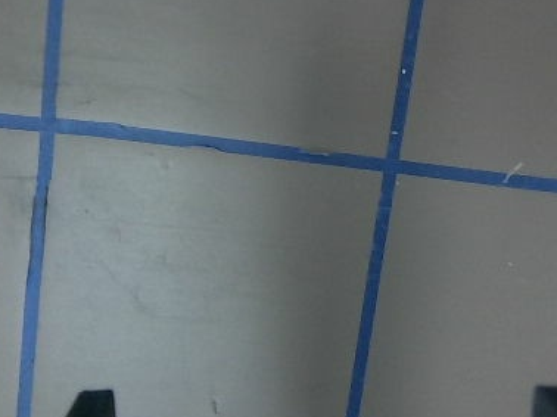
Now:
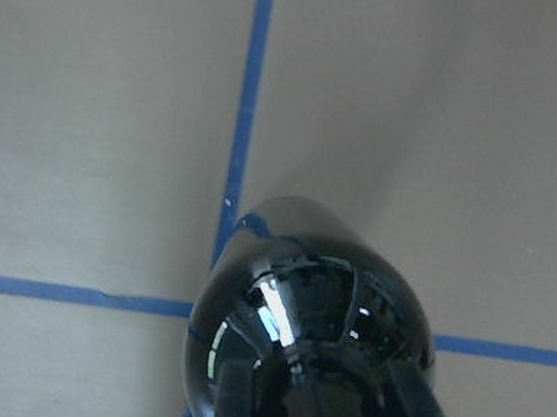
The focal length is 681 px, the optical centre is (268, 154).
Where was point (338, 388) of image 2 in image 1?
moved
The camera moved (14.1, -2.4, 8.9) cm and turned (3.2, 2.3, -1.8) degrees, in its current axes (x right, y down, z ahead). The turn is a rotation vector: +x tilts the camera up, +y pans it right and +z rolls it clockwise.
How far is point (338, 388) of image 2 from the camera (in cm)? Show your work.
In image 1: it moved, so can't triangulate
Depth by eye ≈ 14.7 cm
